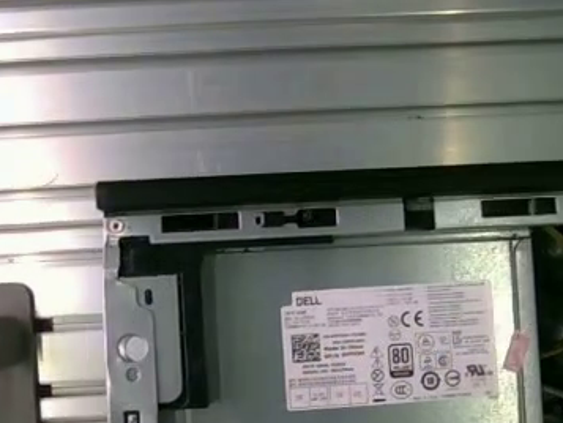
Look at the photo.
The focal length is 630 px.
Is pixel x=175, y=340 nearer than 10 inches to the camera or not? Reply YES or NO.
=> YES
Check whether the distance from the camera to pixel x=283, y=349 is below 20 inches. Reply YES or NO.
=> YES
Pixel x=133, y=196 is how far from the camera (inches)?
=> I'd estimate 8.2 inches.
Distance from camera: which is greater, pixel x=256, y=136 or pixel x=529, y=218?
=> Pixel x=256, y=136 is deeper.
